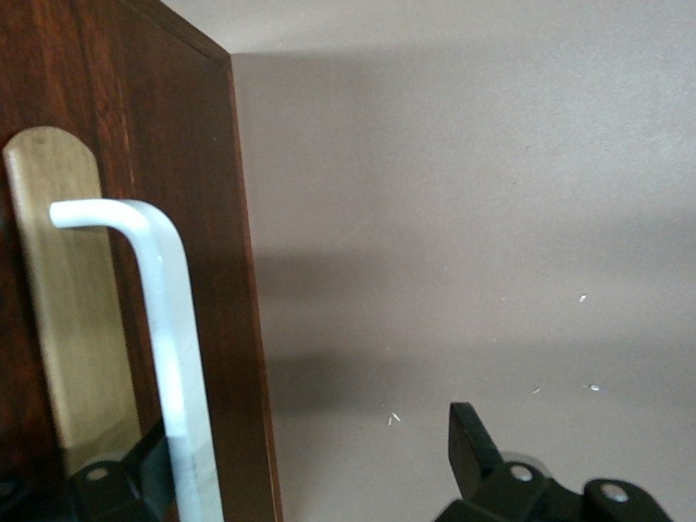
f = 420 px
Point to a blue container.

Not in view.

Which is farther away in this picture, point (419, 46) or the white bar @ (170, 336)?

Point (419, 46).

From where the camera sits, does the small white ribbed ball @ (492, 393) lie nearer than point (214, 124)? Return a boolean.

Small white ribbed ball not found.

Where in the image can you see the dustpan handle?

Not visible.

